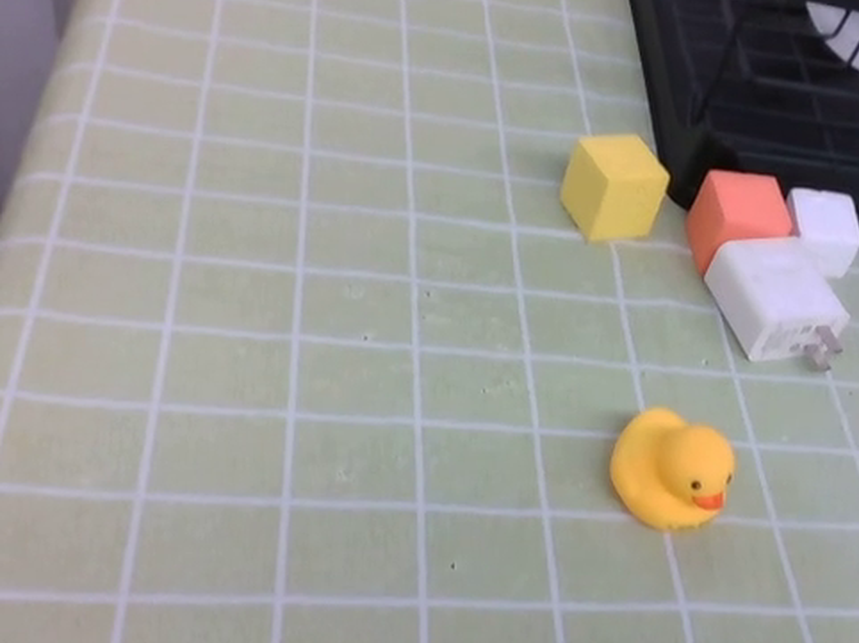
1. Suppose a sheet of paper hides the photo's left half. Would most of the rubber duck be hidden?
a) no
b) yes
a) no
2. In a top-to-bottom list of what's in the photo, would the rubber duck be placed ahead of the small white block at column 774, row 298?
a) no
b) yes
a) no
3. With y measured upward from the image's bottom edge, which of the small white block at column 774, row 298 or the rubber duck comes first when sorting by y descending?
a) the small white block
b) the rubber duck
a) the small white block
